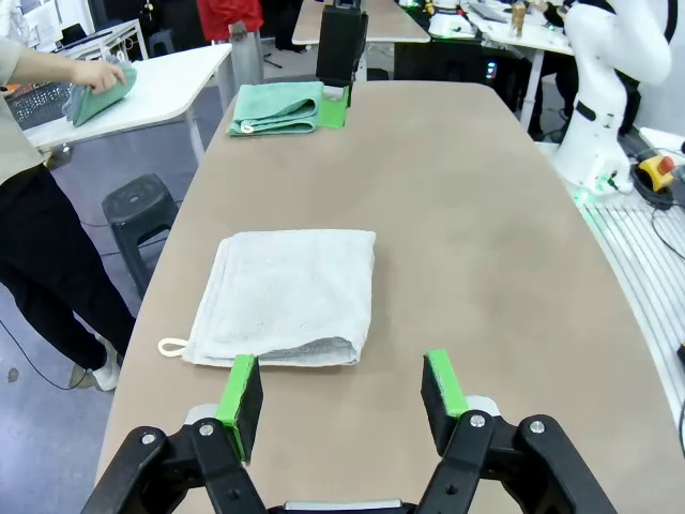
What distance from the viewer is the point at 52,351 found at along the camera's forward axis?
136.6 cm

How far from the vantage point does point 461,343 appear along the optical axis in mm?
376

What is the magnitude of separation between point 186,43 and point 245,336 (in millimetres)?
3886

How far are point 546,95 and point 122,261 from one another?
3096mm

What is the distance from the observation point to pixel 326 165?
1.946ft

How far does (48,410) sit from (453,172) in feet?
5.472

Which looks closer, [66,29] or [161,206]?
[161,206]

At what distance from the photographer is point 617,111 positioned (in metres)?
0.614

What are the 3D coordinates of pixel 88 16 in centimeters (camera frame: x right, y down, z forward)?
(-259.8, -254.3, 277.9)

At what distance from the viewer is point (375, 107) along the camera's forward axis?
73.0 centimetres

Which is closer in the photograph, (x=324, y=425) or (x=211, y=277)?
(x=324, y=425)

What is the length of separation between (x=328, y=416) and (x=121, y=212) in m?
1.309

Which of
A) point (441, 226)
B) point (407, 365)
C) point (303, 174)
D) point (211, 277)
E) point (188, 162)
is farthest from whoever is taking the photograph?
point (188, 162)

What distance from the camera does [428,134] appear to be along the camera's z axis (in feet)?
2.133

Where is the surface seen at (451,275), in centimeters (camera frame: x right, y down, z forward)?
(12.6, 1.3, 43.5)

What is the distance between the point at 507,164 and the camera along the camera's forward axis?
0.585 m

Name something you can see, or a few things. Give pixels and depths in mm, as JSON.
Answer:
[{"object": "black stool", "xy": [136, 205], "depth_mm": 1320}, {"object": "basket", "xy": [36, 105], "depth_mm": 892}, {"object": "folded cream-white towel", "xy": [288, 295], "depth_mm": 427}, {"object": "folded sea-green towel", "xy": [276, 107], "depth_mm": 699}]

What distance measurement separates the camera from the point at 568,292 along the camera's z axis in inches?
16.09
